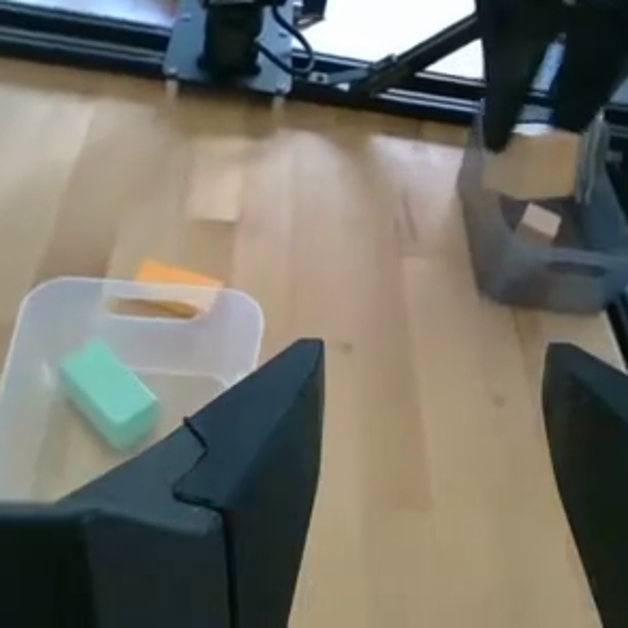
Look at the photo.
The pale tan wooden block seen at (528, 171) width? -> It's about 0.042 metres across.
Which is at less depth: the pale tan wooden block seen at (528, 171) or the teal block seen at (112, 396)? -> That's the pale tan wooden block.
How far does the pale tan wooden block seen at (528, 171) sit from the teal block seen at (112, 396)? -> Best guess: 0.280 metres.
